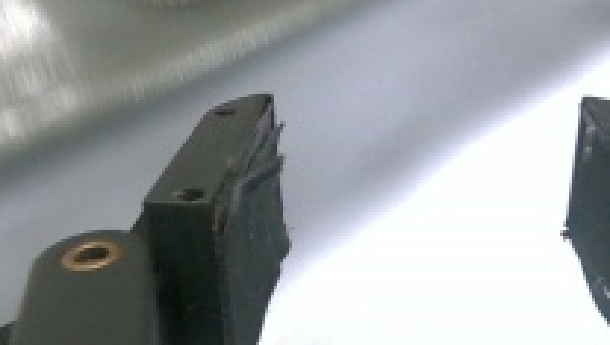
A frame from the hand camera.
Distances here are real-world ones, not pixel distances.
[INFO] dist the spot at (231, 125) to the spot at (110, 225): 6.9cm
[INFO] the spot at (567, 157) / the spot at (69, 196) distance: 13.5cm
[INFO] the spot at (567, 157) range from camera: 18.2cm
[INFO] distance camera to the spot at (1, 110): 16.4cm
